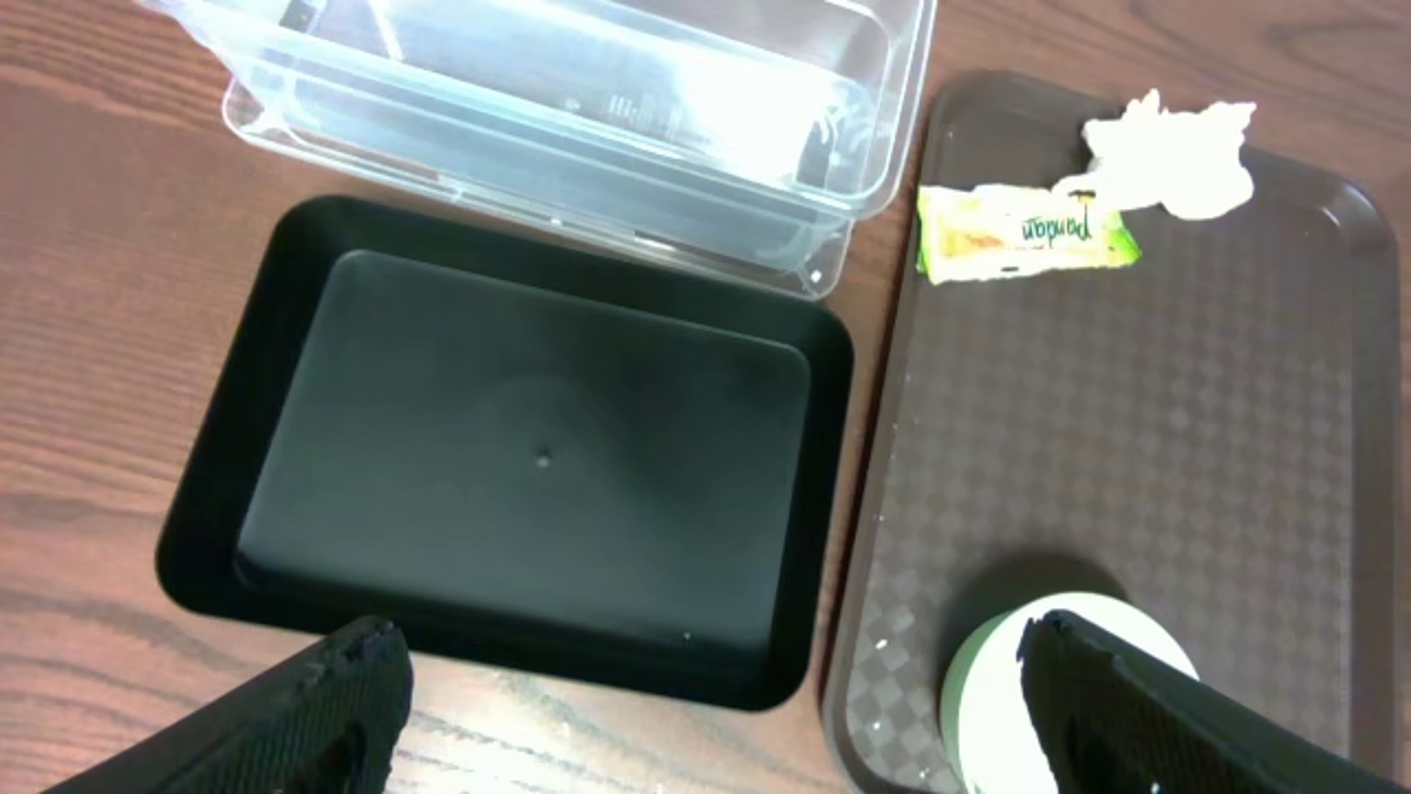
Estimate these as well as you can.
**What is the depth value of the brown serving tray at pixel 1134,440 in centimeters? Tell me briefly.**
Somewhere near 39 centimetres.

**How long is the black tray at pixel 512,464 in reality in centimeters? Tell me briefly.**
Around 28 centimetres, longest side.

**Estimate the black tray at pixel 512,464's real width, not how big it looks in the image. (in centimeters) Tell me briefly.**
19 centimetres or so.

**For this image, determine the depth of the black tray at pixel 512,464. (in centimeters) Tell me briefly.**
Roughly 34 centimetres.

